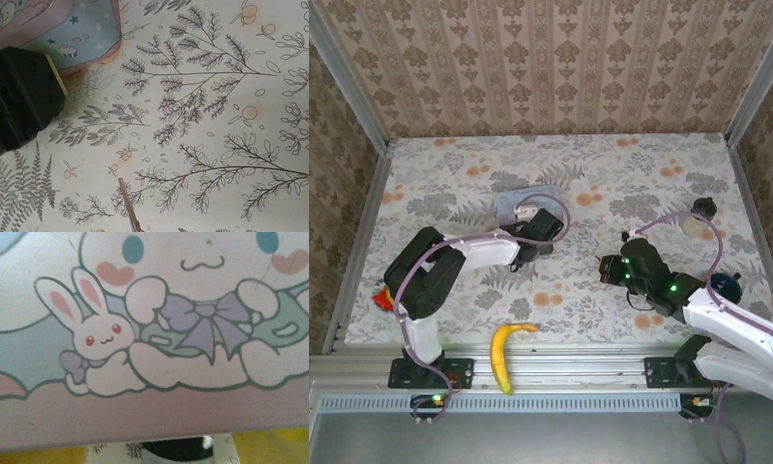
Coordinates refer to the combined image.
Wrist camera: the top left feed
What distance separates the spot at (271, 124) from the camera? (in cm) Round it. 18 centimetres
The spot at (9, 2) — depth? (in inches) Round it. 9 inches
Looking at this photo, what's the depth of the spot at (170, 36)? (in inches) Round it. 9 inches
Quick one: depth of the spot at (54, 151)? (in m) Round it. 0.27 metres
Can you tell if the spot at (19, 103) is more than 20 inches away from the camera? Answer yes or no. no
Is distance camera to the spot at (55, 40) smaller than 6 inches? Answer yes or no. no
